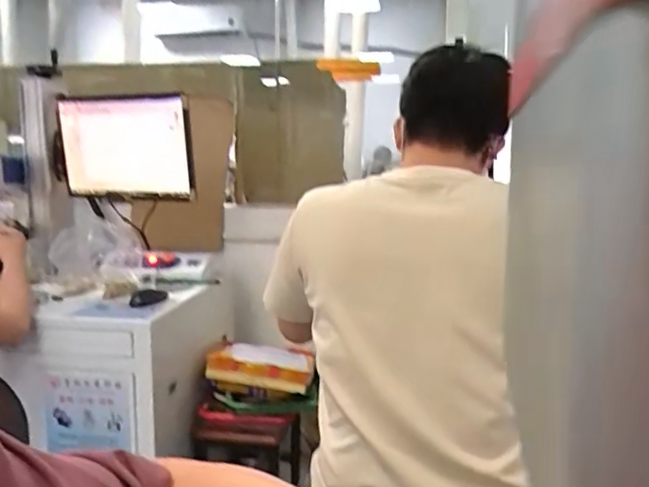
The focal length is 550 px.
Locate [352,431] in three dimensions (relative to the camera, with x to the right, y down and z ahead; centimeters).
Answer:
(4.0, 26.9, 79.2)

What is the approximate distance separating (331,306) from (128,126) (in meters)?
0.96

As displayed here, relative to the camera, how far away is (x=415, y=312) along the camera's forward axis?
2.471ft

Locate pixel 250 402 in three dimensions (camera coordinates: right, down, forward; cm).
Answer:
(-18.8, 40.7, 141.3)

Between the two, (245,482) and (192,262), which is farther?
(192,262)

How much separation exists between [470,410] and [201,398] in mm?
899

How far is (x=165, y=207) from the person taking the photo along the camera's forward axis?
6.873ft

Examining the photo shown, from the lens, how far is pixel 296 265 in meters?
0.85

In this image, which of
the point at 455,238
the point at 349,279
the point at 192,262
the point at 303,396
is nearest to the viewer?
the point at 455,238

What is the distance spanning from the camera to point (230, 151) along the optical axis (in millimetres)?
2042

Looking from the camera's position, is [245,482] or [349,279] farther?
[349,279]

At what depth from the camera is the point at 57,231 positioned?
161.3 cm

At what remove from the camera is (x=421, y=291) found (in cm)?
74.7

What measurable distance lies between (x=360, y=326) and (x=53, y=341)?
77.6 cm

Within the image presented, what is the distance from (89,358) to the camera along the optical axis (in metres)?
1.21

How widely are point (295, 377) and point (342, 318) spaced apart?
65.4 cm

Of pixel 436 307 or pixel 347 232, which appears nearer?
pixel 436 307

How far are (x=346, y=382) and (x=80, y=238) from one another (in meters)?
1.08

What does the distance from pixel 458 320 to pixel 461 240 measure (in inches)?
4.20

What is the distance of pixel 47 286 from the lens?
1.57 meters

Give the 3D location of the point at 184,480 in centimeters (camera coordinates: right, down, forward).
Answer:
(-9.0, 15.3, 35.7)

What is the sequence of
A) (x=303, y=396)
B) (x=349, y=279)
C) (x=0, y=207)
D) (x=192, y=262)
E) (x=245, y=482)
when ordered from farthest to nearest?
(x=0, y=207) > (x=192, y=262) > (x=303, y=396) > (x=349, y=279) > (x=245, y=482)

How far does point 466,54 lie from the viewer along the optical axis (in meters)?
0.87
